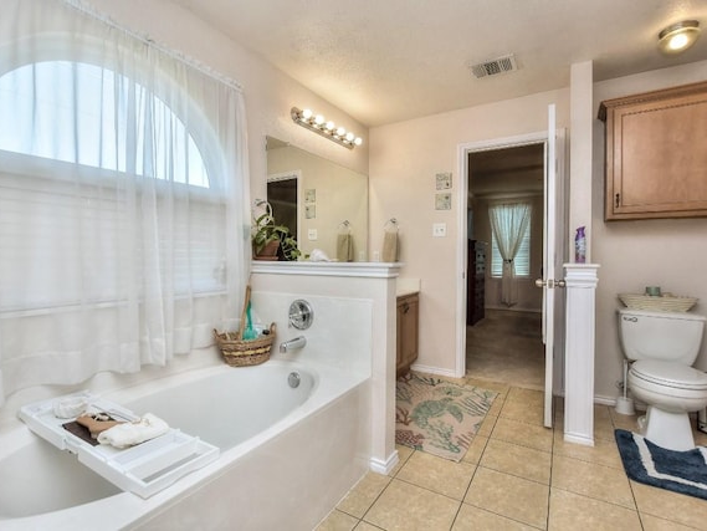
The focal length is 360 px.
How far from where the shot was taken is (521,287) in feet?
22.7

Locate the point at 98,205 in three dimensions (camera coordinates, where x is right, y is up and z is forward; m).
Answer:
(-1.04, 0.24, 1.45)

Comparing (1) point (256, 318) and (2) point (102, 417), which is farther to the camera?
(1) point (256, 318)

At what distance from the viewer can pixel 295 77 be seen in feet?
8.52

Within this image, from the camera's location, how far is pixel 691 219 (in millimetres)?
2372

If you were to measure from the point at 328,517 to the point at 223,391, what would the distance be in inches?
31.6

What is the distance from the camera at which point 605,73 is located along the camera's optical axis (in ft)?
8.29

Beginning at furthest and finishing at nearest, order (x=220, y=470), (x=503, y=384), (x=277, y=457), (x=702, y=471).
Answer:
(x=503, y=384)
(x=702, y=471)
(x=277, y=457)
(x=220, y=470)

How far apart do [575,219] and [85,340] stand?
9.16 feet

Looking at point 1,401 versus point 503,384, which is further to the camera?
point 503,384

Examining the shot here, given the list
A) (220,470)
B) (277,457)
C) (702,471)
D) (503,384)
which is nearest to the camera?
(220,470)

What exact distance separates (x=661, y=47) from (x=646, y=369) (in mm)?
1869

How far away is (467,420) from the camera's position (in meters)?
2.34

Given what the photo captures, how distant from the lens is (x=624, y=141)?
2312 mm

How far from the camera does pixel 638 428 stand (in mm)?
2228

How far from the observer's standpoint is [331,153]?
9.97 feet

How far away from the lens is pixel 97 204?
1447 millimetres

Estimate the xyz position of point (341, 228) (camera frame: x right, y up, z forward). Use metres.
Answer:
(-0.11, 0.33, 3.19)

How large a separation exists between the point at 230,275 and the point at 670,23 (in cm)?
277

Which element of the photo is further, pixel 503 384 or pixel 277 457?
pixel 503 384

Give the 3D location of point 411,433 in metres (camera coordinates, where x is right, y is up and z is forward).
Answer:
(0.35, -1.01, 2.16)

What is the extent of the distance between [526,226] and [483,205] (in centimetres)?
87

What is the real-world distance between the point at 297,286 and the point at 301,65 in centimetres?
154
